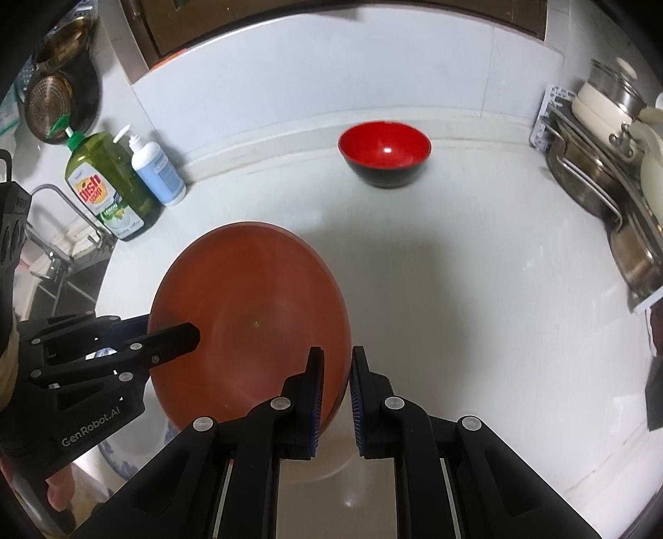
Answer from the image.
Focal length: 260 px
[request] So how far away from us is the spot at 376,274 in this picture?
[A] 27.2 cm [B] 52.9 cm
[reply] [A] 27.2 cm
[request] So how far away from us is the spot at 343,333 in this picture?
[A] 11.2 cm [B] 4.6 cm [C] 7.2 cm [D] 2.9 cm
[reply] [A] 11.2 cm
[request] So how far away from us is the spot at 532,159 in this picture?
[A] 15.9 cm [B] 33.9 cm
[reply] [B] 33.9 cm
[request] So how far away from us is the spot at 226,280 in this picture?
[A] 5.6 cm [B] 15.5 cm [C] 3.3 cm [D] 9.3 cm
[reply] [B] 15.5 cm
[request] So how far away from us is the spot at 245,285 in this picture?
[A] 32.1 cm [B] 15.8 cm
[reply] [B] 15.8 cm
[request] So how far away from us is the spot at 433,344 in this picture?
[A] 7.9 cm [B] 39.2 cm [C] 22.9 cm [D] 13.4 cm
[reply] [C] 22.9 cm
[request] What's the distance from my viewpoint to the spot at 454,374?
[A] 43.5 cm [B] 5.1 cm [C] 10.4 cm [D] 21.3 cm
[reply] [D] 21.3 cm
